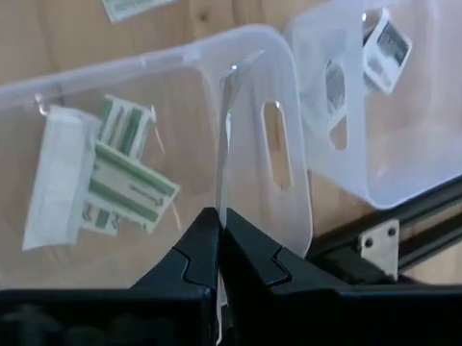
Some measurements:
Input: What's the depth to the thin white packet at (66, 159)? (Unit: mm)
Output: 186
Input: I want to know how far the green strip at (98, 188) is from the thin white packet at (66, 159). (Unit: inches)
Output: 1.1
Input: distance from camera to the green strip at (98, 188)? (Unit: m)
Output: 0.202
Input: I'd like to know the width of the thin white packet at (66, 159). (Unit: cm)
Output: 2.9
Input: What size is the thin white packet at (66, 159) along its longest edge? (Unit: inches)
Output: 3.4
